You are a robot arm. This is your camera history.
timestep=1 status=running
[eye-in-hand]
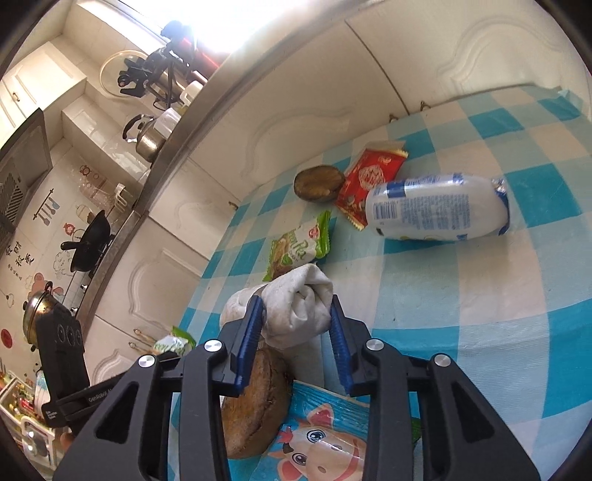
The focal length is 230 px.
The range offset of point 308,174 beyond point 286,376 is 159 millimetres.
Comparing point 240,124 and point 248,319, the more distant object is point 240,124.
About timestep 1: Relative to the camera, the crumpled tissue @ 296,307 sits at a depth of 103 millimetres.
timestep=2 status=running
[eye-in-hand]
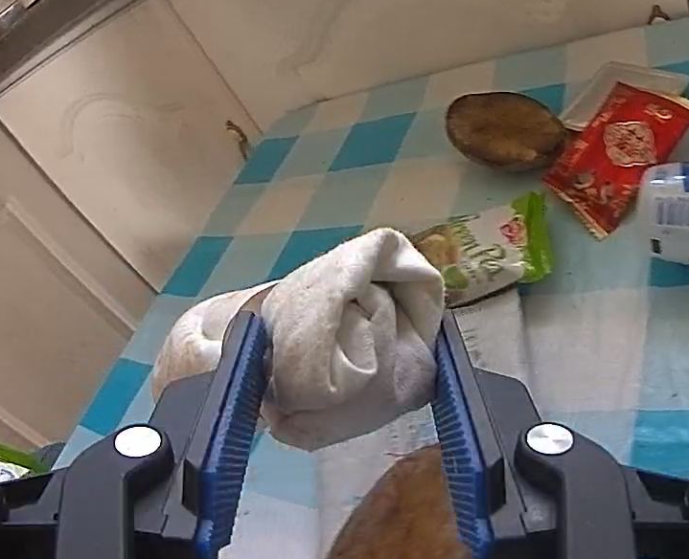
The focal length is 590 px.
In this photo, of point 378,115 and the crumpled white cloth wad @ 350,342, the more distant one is point 378,115.
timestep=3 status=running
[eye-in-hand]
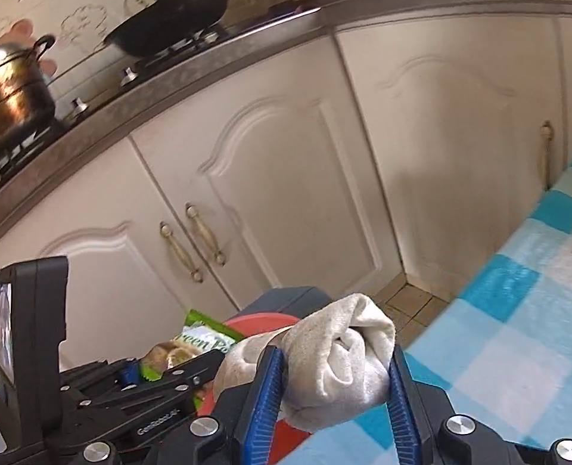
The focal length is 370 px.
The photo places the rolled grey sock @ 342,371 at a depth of 98 millimetres.
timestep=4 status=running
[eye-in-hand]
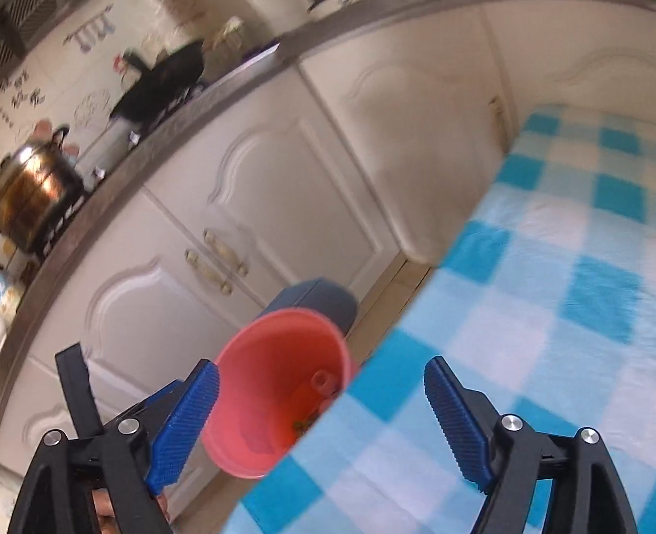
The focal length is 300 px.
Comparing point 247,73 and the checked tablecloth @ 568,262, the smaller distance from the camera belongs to the checked tablecloth @ 568,262.
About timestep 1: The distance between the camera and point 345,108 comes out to 281 millimetres.
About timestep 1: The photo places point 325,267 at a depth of 195 millimetres.
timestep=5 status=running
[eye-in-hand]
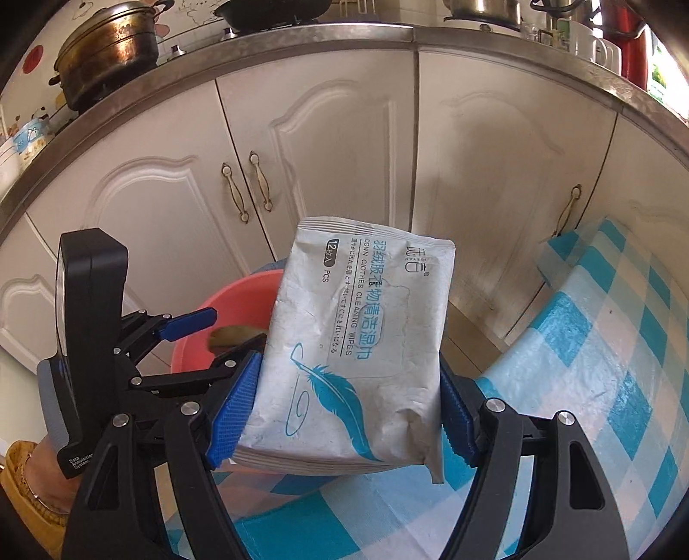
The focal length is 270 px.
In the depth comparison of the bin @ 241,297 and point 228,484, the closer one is point 228,484.
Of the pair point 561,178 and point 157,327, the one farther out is point 561,178.
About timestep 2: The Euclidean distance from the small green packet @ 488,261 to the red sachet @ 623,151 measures 86 millimetres.
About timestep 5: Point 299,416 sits 93 millimetres from the camera.
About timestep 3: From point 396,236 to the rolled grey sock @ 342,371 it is 833 millimetres.
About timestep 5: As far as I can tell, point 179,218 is 396 millimetres from the camera.
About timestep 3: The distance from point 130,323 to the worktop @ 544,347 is 606 millimetres.
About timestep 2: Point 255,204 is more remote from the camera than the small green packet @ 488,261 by 182 millimetres.
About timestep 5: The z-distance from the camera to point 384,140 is 528 millimetres.
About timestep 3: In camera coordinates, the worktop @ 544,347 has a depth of 176 millimetres.
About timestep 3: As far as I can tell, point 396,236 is 889 millimetres from the camera.
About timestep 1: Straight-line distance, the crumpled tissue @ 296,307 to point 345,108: 296 millimetres.
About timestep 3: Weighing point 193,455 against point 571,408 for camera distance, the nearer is point 193,455.
